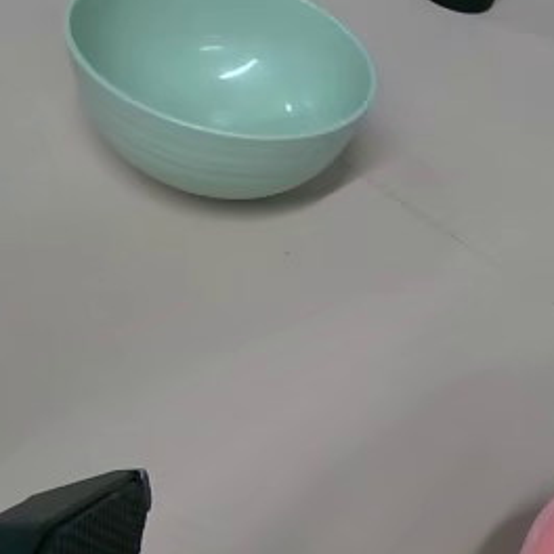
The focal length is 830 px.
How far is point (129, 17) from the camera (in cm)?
36.6
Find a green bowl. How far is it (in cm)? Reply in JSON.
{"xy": [225, 87], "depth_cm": 40.4}
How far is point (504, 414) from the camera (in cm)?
33.6
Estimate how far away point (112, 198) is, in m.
0.350
